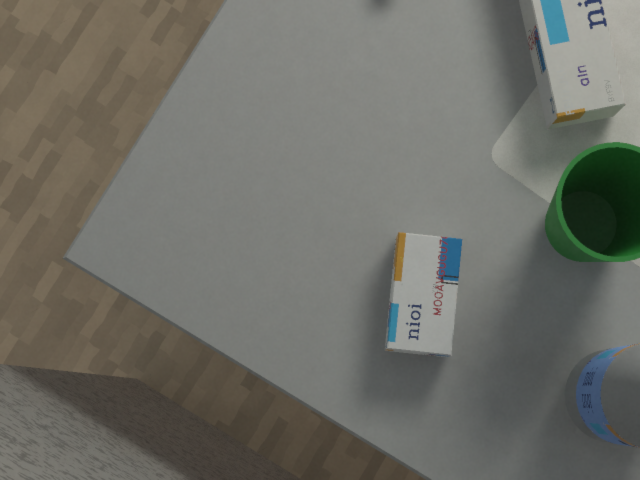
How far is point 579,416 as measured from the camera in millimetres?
853

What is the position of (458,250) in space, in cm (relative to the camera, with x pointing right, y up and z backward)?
(8.7, -0.7, -86.7)

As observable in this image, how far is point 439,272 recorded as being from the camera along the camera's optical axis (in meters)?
0.865

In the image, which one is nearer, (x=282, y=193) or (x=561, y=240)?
(x=561, y=240)

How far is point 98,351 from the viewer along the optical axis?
5.431 feet

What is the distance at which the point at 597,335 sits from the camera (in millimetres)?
892

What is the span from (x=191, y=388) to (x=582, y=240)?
841 mm

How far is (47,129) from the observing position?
1.686 meters

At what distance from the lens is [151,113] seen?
168.9 centimetres

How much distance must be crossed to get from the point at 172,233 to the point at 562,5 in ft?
0.954

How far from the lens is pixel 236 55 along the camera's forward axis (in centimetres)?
91.4

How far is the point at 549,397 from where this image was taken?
2.913 ft

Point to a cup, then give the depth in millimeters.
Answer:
(598, 206), 898 millimeters

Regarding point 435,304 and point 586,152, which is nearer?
point 586,152

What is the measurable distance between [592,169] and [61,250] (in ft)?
3.135

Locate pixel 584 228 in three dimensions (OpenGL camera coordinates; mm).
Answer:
(172, 7, -896)
